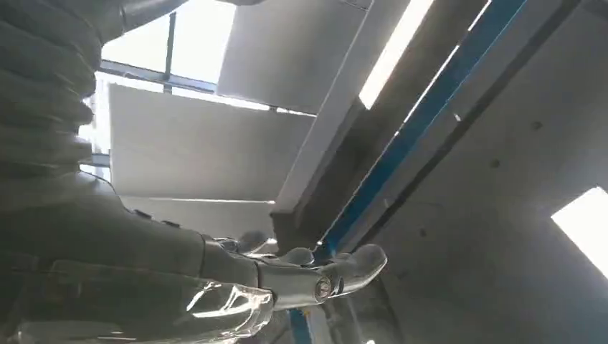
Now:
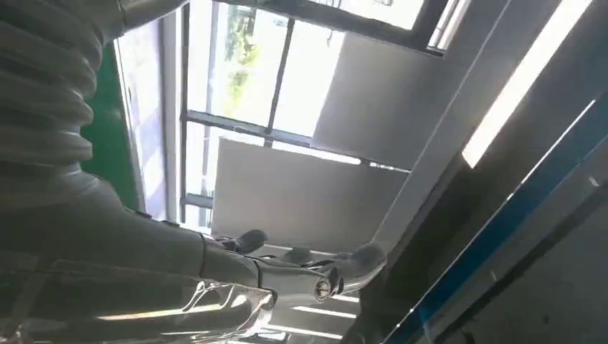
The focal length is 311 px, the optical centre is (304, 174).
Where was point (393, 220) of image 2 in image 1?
[303, 163]
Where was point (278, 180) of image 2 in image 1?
[183, 130]
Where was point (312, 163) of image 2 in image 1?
[218, 111]
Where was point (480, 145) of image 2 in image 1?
[374, 88]
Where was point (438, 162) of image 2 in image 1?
[340, 105]
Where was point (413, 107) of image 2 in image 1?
[316, 51]
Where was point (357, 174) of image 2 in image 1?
[265, 121]
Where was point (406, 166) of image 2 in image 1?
[311, 111]
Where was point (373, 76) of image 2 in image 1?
[275, 17]
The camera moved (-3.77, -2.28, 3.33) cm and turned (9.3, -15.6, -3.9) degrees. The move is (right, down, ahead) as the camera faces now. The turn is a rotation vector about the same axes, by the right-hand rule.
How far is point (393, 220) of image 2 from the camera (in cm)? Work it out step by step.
In image 1: (303, 163)
Lens distortion: small
With the camera's turn undone = (303, 163) rotated by (-9.3, 15.6, 3.9) degrees = (389, 217)
Parallax in x = 389 − 393 = -4 px, too small to triangulate
Estimated depth ≈ 320.4 cm
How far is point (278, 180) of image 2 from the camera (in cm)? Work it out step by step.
In image 1: (183, 130)
Lens distortion: small
With the camera's turn undone = (183, 130) rotated by (-9.3, 15.6, 3.9) degrees = (275, 177)
Parallax in x = 275 − 278 = -3 px, too small to triangulate
Estimated depth ≈ 311.7 cm
